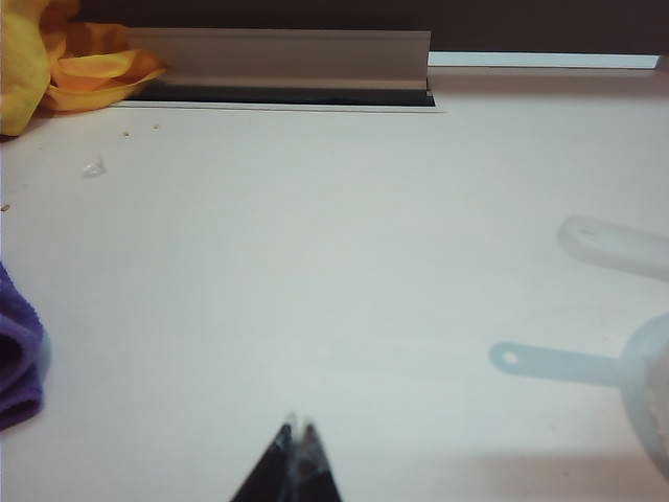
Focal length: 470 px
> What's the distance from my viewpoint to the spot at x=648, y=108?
20.5 in
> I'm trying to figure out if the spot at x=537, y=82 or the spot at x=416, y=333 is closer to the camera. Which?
the spot at x=416, y=333
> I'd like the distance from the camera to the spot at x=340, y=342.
10.3 in
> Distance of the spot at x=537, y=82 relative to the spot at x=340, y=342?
18.8 in
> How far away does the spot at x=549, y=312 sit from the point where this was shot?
11.1 in
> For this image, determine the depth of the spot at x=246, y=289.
11.6 in
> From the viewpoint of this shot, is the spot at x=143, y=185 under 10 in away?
no
